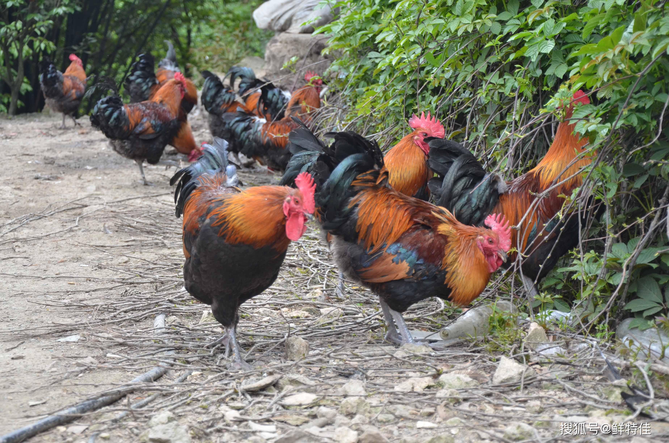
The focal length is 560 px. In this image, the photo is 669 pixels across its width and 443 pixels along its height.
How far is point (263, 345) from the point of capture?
13.0ft

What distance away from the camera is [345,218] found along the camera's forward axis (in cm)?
387

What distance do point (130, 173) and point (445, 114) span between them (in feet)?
19.0

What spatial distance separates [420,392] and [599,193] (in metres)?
1.78

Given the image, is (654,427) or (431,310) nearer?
(654,427)

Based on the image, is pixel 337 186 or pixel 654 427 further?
pixel 337 186

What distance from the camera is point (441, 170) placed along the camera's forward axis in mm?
4477

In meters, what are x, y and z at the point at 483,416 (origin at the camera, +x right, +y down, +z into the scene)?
(0.76, 0.99, 2.87)

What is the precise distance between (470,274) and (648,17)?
179cm

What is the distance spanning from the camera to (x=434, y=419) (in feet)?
9.51

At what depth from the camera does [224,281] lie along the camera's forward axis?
339 cm

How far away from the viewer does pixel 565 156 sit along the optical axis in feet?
13.6

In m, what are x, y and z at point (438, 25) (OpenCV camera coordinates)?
(0.90, -1.70, 4.89)

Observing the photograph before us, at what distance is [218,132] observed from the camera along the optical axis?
31.4 ft

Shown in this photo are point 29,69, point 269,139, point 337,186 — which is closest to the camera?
point 337,186

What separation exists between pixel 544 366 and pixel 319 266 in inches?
104

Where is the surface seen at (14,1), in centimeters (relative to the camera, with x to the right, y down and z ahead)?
(-687, -472, 1212)

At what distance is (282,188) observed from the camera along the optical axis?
3.28 m

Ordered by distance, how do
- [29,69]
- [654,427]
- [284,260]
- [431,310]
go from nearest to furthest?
[654,427] → [431,310] → [284,260] → [29,69]

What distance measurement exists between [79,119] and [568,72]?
1330 centimetres

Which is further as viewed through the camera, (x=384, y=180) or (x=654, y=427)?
(x=384, y=180)

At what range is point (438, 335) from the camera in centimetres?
415

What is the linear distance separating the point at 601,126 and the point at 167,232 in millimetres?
4804
